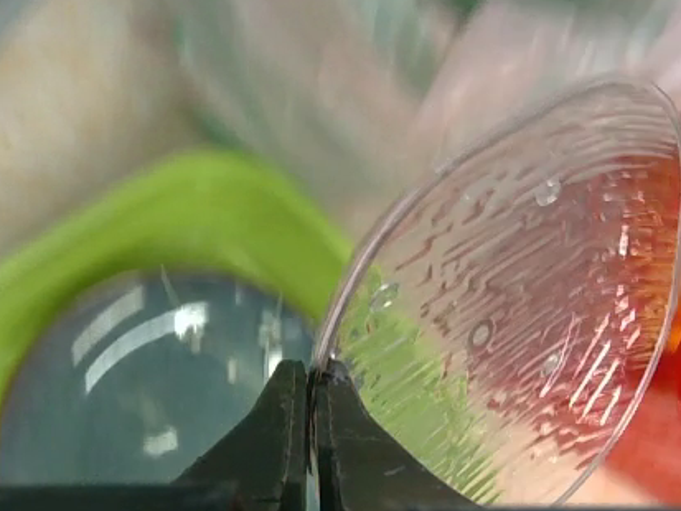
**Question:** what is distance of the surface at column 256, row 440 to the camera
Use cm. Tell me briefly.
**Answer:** In camera coordinates, the surface at column 256, row 440 has a depth of 9.3cm.

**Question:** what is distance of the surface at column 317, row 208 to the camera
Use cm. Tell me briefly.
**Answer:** In camera coordinates, the surface at column 317, row 208 has a depth of 35.0cm.

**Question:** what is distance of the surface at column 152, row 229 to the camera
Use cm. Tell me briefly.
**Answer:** In camera coordinates, the surface at column 152, row 229 has a depth of 37.3cm.

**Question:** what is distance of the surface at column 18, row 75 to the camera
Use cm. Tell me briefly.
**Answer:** In camera coordinates, the surface at column 18, row 75 has a depth of 39.7cm.

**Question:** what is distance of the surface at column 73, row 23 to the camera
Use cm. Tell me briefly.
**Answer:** In camera coordinates, the surface at column 73, row 23 has a depth of 41.5cm.

